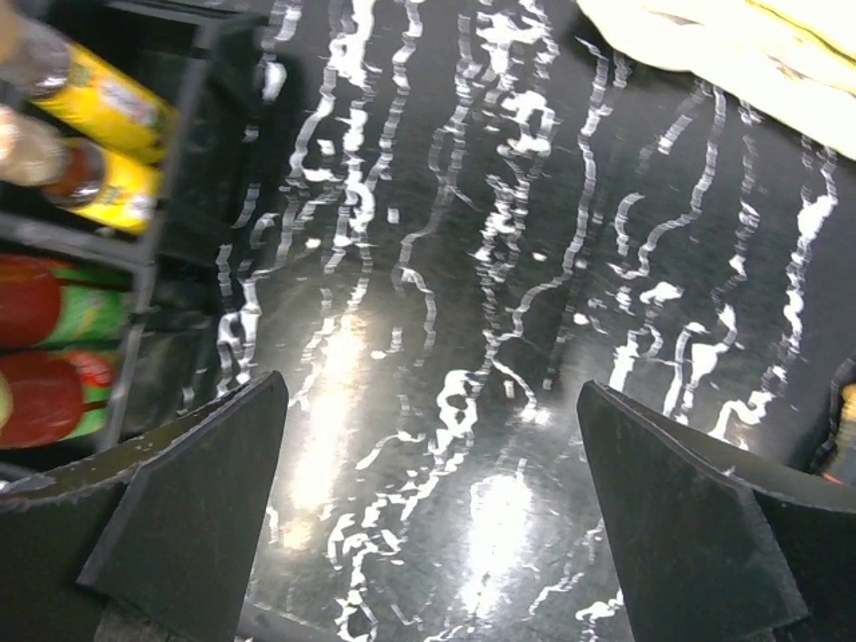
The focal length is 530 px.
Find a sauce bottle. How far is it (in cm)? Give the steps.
Location: (55, 393)
Edge pixels: (57, 353), (57, 440)
Size in the image = 440 − 353 = 87 px
Actual size ≈ 4.8 cm
Distance = focal length × actual size ÷ size in the image = 530 × 4.8 ÷ 87 = 29.2 cm
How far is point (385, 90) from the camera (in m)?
0.36
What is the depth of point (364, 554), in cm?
35.9
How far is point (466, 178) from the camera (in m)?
0.35
